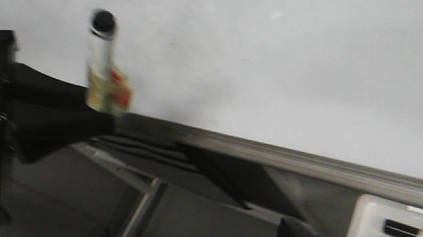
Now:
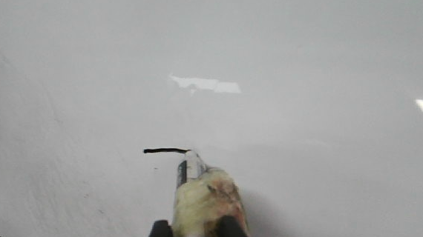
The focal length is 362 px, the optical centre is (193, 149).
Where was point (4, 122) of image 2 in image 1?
out of view
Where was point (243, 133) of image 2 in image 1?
out of view
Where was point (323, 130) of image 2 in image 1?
out of view
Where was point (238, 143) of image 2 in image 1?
out of view
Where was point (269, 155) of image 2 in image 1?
out of view
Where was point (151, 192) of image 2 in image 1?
[213, 6]
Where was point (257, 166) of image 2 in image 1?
out of view
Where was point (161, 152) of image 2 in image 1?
out of view
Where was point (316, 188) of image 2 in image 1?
out of view
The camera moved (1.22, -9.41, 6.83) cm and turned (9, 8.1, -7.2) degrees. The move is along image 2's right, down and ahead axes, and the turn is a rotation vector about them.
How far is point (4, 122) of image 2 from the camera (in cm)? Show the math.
Same point in image 1: out of view, so can't triangulate
Estimated depth ≈ 33.2 cm
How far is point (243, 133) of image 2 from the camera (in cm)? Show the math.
Same point in image 1: out of view, so can't triangulate
Estimated depth ≈ 18.5 cm
